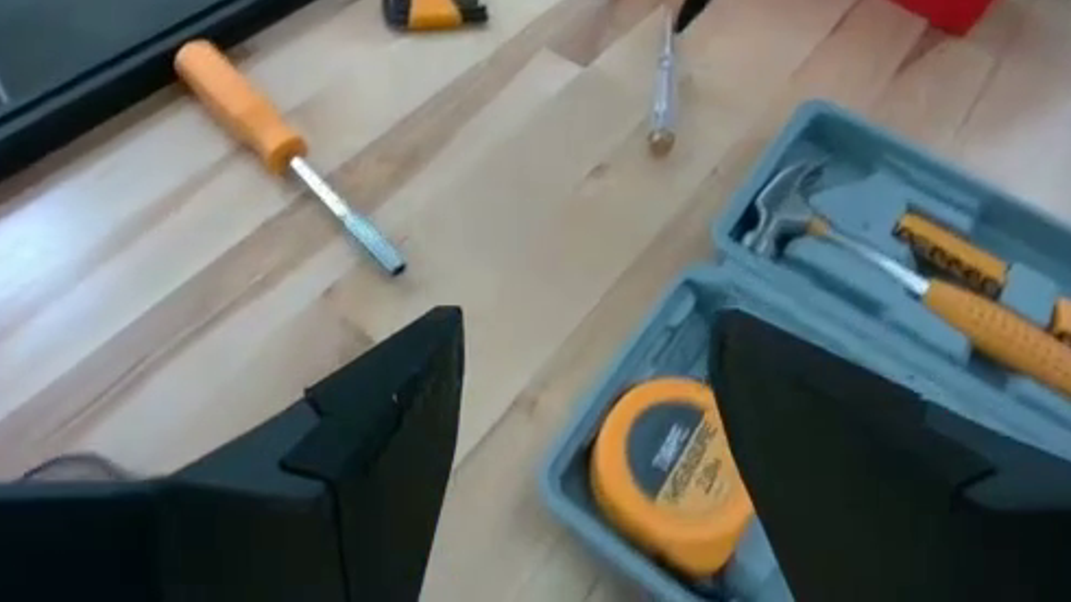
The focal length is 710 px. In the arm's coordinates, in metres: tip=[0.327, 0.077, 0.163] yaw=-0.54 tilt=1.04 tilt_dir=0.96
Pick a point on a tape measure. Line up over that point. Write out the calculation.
Tape measure: at (664, 472)
Going straight down, the gripper lands at: (508, 582)
Gap right in the picture ~ 0.051 m
Gap up in the picture ~ 0.029 m
Picture right, in the arm's axes = (cos(yaw), sin(yaw)) = (cos(-0.54), sin(-0.54)) = (0.858, -0.514)
Picture up, in the arm's axes = (-sin(yaw), cos(yaw)) = (0.514, 0.858)
Move = gap right * picture right + gap up * picture up = 0.051 * (0.858, -0.514) + 0.029 * (0.514, 0.858) = (0.059, -0.001) m
Goal = tip + move = (0.327, 0.077) + (0.059, -0.001) = (0.386, 0.076) m
Length of the move = sqrt(0.059**2 + (-0.001)**2) = 0.059 m
Lined up before the move (within 0.02 m)? 0.059 >= 0.02, so no
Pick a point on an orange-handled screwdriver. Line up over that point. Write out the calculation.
Orange-handled screwdriver: at (208, 70)
Going straight down, the gripper lands at: (508, 582)
Gap right in the picture ~ -0.154 m
Gap up in the picture ~ 0.219 m
Picture right, in the arm's axes = (cos(yaw), sin(yaw)) = (cos(-0.54), sin(-0.54)) = (0.858, -0.514)
Picture up, in the arm's axes = (-sin(yaw), cos(yaw)) = (0.514, 0.858)
Move = gap right * picture right + gap up * picture up = -0.154 * (0.858, -0.514) + 0.219 * (0.514, 0.858) = (-0.020, 0.267) m
Goal = tip + move = (0.327, 0.077) + (-0.020, 0.267) = (0.307, 0.344) m
Length of the move = sqrt((-0.020)**2 + 0.267**2) = 0.268 m
Lined up before the move (within 0.02 m)? 0.268 >= 0.02, so no
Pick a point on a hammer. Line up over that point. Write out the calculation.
Hammer: at (1006, 339)
Going straight down, the gripper lands at: (508, 582)
Gap right in the picture ~ 0.204 m
Gap up in the picture ~ 0.090 m
Picture right, in the arm's axes = (cos(yaw), sin(yaw)) = (cos(-0.54), sin(-0.54)) = (0.858, -0.514)
Picture up, in the arm's axes = (-sin(yaw), cos(yaw)) = (0.514, 0.858)
Move = gap right * picture right + gap up * picture up = 0.204 * (0.858, -0.514) + 0.090 * (0.514, 0.858) = (0.221, -0.028) m
Goal = tip + move = (0.327, 0.077) + (0.221, -0.028) = (0.548, 0.049) m
Length of the move = sqrt(0.221**2 + (-0.028)**2) = 0.223 m
Lined up before the move (within 0.02 m)? 0.223 >= 0.02, so no
